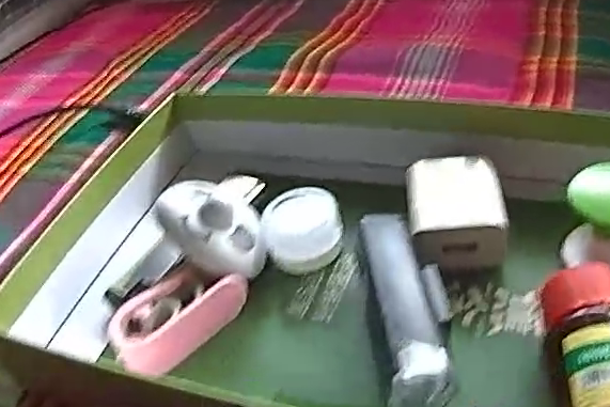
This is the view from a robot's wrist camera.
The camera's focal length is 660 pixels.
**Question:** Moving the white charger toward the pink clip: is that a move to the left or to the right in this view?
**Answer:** left

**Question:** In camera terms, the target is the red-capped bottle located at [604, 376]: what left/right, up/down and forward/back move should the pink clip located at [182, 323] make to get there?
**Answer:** 11.8 cm right, then 1.0 cm down, then 5.1 cm back

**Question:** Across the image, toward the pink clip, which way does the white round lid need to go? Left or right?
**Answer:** left

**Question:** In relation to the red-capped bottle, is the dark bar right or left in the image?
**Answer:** left

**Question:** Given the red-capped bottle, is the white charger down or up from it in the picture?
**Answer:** up

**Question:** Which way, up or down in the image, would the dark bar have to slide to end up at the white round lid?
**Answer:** up

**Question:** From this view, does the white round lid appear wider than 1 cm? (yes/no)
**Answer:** yes

